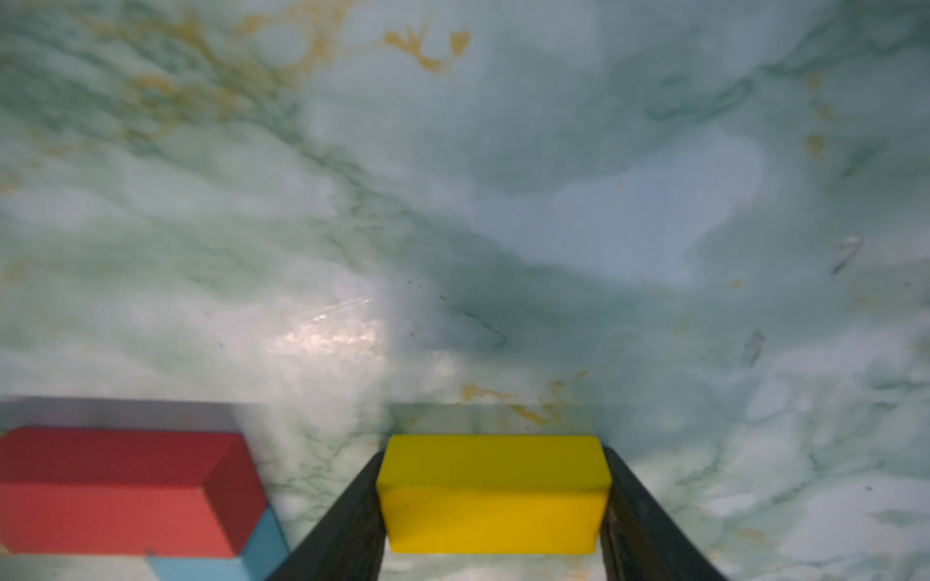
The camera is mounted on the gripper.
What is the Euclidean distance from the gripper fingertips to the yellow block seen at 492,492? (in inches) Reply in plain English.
approx 0.7 inches

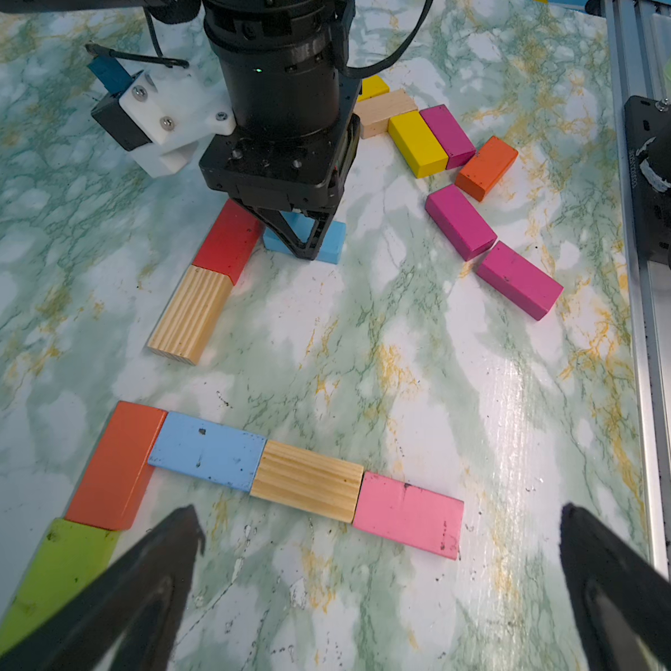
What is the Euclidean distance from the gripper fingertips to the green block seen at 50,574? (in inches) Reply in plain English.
approx 7.6 inches

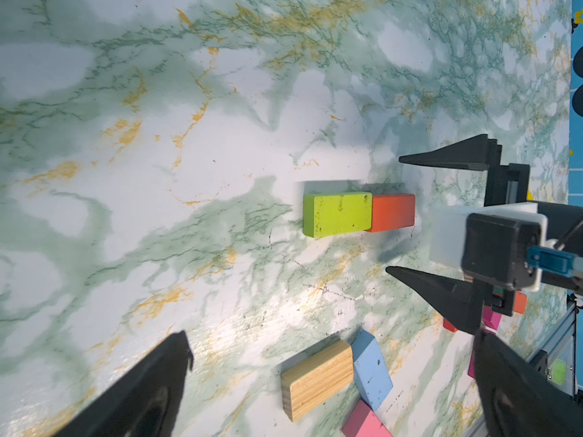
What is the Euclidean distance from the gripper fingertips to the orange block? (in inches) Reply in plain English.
approx 7.4 inches

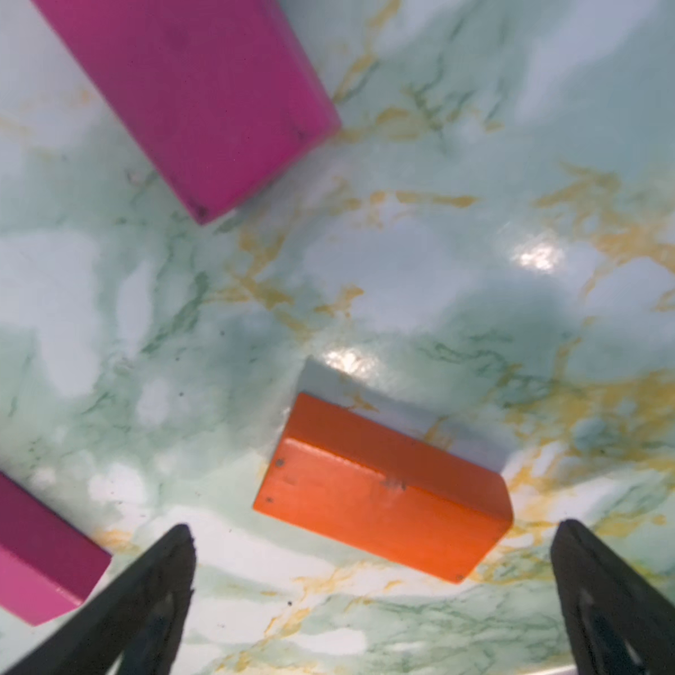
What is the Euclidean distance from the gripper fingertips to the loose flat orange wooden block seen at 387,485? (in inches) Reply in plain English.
approx 0.7 inches

